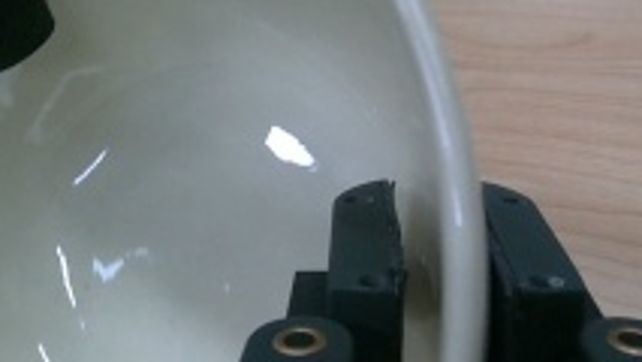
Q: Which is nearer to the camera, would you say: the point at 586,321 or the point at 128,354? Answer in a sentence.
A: Between the point at 586,321 and the point at 128,354, the one that comes first in depth is the point at 586,321.
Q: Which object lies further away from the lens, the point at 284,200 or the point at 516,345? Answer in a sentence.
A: As for the point at 284,200 and the point at 516,345, the farther away is the point at 284,200.
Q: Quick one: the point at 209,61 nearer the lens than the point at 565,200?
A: yes
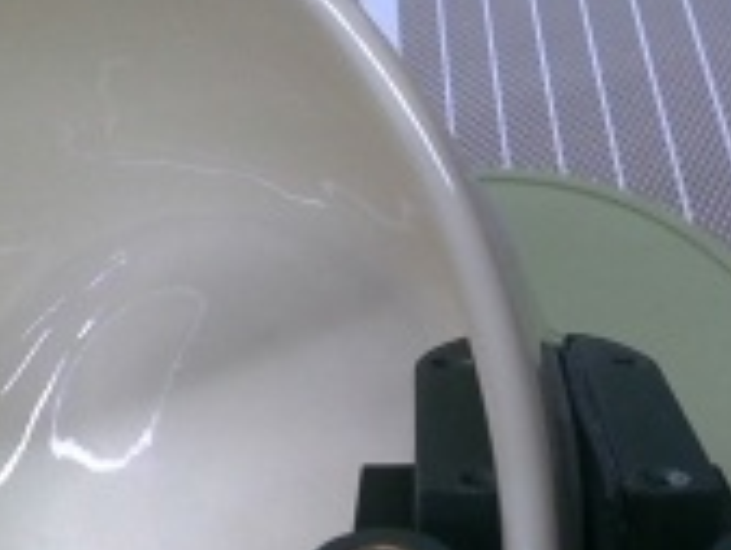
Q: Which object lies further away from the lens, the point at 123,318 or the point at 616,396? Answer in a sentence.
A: As for the point at 123,318 and the point at 616,396, the farther away is the point at 123,318.
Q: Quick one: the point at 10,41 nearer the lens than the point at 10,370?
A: yes
